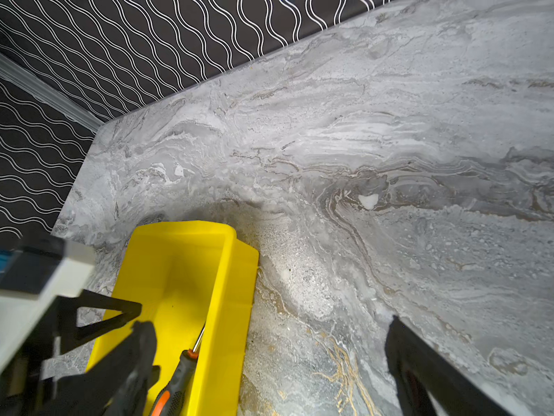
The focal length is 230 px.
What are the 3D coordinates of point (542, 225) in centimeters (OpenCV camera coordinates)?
(21.9, 1.3, 19.7)

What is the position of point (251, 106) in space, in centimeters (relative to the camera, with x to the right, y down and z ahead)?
(-4.9, -17.6, 42.5)

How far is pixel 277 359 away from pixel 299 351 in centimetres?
2.6

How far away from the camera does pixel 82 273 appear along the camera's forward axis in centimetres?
17.0

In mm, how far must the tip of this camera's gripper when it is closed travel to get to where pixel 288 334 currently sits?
182

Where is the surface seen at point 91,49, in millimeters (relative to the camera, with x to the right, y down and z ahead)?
(-457, -364, 551)

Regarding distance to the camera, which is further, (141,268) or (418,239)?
(141,268)

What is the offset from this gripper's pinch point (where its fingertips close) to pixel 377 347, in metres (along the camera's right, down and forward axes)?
(0.095, 0.072, 0.123)

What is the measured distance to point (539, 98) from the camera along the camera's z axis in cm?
22.7

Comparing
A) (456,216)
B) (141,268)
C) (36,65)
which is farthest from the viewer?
(36,65)

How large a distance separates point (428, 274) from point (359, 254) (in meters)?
0.063

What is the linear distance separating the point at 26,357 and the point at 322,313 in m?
0.252

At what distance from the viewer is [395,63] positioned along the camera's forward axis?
1.033ft

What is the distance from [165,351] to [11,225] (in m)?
0.648

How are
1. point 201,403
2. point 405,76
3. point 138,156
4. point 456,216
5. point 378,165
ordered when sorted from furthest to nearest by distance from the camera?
point 138,156 > point 405,76 > point 378,165 > point 456,216 > point 201,403

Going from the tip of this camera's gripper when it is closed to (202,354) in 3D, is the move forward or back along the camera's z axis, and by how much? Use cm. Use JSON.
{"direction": "forward", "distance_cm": 11.6}

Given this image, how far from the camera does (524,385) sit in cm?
17.3

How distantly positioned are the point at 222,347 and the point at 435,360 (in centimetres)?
20.6

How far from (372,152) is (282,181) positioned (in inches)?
4.85

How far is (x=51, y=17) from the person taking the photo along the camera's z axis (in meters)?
0.495

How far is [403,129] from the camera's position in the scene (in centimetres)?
27.8

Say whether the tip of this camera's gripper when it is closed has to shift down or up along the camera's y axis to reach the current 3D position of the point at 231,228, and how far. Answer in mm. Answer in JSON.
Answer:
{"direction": "up", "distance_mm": 27}

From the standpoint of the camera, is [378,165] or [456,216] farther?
[378,165]

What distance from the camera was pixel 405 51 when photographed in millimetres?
314

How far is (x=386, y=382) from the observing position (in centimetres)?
20.7

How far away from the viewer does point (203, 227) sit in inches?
10.62

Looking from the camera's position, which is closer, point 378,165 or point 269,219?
point 378,165
